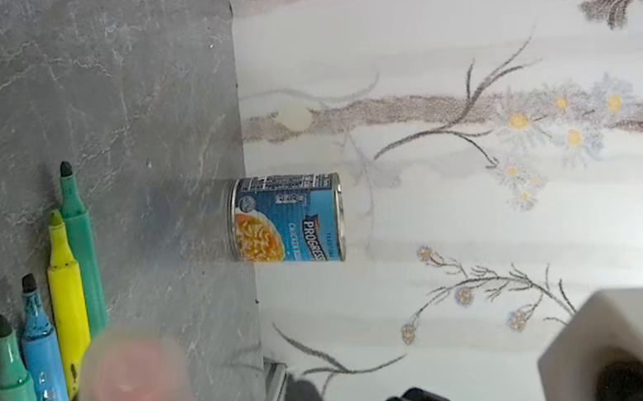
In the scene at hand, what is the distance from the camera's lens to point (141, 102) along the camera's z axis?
375 millimetres

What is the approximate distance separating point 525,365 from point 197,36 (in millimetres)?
553

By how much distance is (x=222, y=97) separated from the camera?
1.903 ft

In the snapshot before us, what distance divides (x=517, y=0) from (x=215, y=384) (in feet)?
1.72

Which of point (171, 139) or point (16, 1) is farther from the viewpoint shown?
point (171, 139)

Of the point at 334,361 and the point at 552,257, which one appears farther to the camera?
the point at 334,361

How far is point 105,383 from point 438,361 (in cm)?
75.8

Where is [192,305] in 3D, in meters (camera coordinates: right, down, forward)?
(-0.108, 0.079, 0.469)

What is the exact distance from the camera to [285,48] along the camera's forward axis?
2.376 ft

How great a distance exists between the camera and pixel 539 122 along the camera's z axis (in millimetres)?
719

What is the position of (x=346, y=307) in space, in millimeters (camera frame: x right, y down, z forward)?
(25, 125, 794)

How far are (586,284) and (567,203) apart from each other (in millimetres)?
89

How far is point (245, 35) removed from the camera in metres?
0.72

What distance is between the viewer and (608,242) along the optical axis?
74.4cm

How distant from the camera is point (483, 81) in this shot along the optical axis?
2.342ft

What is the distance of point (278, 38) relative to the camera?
2.367 ft

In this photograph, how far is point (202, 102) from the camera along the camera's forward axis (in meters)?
0.52

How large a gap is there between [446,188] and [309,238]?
24.3 centimetres

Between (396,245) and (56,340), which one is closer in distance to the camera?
(56,340)

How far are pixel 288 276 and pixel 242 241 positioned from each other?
21.3 centimetres

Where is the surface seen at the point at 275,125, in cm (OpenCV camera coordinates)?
(-6.3, -9.6, 74.8)

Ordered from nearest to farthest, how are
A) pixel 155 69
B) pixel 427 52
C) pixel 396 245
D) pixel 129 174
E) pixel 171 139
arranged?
pixel 129 174
pixel 155 69
pixel 171 139
pixel 427 52
pixel 396 245

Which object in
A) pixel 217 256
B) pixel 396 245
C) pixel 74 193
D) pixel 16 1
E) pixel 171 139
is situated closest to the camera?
pixel 16 1
